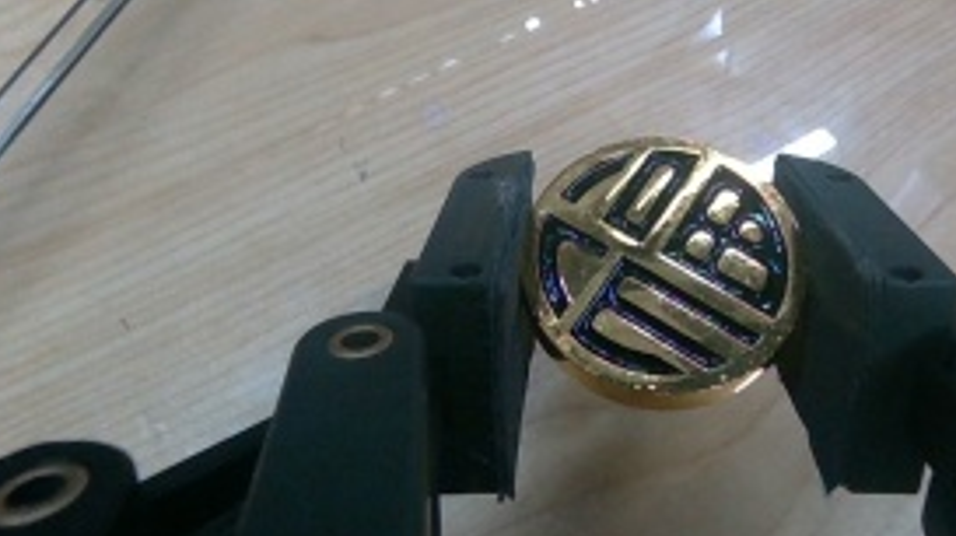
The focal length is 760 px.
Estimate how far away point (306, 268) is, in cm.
14.1
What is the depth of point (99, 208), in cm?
15.0
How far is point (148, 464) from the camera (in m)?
0.123
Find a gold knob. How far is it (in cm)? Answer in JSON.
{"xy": [660, 275], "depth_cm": 8.8}
